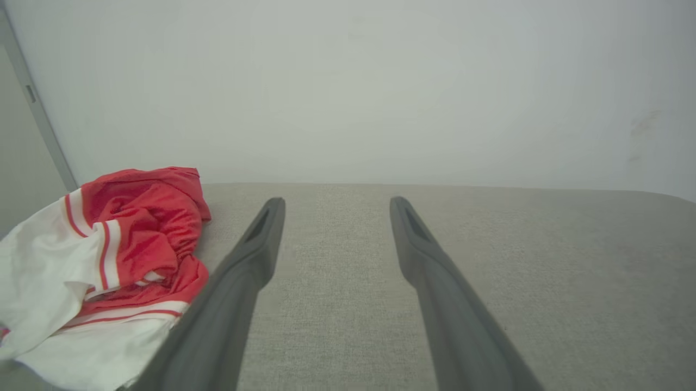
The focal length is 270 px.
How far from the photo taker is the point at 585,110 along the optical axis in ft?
1.969

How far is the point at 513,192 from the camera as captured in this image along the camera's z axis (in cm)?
46.7

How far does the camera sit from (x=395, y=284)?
0.884ft

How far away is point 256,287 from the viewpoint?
7.7 centimetres

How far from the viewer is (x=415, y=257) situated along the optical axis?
77 mm

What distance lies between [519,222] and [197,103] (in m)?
0.656

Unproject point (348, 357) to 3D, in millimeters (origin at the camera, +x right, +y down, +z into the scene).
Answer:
(2, 134, 207)

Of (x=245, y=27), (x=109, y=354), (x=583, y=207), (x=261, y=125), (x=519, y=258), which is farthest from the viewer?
(x=261, y=125)

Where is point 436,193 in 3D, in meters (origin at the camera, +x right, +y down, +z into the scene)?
(0.158, 0.012, 0.459)

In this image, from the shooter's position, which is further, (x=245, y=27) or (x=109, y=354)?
(x=245, y=27)

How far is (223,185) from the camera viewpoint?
18.93 inches

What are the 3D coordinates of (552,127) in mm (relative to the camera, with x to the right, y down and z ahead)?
(494, -141, 618)

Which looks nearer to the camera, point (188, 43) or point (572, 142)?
point (188, 43)

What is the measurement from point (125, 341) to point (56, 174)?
70.8 centimetres

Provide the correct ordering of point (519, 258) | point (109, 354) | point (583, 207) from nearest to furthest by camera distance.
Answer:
point (109, 354)
point (519, 258)
point (583, 207)

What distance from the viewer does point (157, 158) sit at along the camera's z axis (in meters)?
0.639

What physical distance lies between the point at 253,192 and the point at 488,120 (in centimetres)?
53.6

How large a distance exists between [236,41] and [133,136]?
0.340m

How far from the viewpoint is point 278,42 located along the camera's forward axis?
0.535m

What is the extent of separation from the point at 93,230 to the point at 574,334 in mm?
438

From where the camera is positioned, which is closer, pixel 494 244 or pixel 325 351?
pixel 325 351

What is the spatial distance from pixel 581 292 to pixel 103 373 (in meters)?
0.418

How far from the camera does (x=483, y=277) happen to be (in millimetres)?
281
